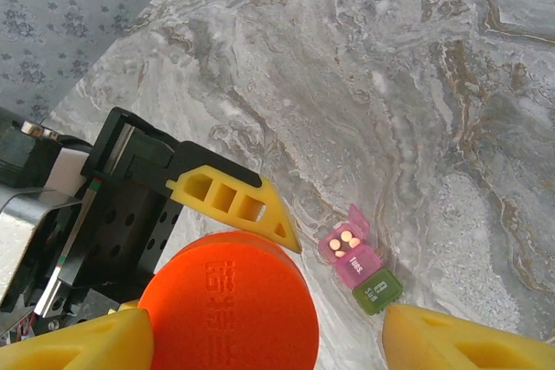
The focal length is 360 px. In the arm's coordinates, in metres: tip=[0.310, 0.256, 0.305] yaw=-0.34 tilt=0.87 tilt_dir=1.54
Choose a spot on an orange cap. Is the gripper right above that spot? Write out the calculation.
Orange cap: at (230, 307)
Going straight down, the gripper lands at: (267, 323)
Error right in the picture ≈ -0.009 m
Error up in the picture ≈ 0.004 m
Picture right, in the arm's axes = (cos(yaw), sin(yaw)) = (cos(-0.34), sin(-0.34)) = (0.943, -0.333)
Picture up, in the arm's axes = (-sin(yaw), cos(yaw)) = (0.333, 0.943)
Move = error right × picture right + error up × picture up = -0.009 × (0.943, -0.333) + 0.004 × (0.333, 0.943) = (-0.007, 0.007) m
New position = tip + move = (0.310, 0.256) + (-0.007, 0.007) = (0.303, 0.263) m
Distance to move = √((-0.007)² + 0.007²) = 0.010 m
Lined up (within 0.02 m)? 0.010 < 0.02, so yes
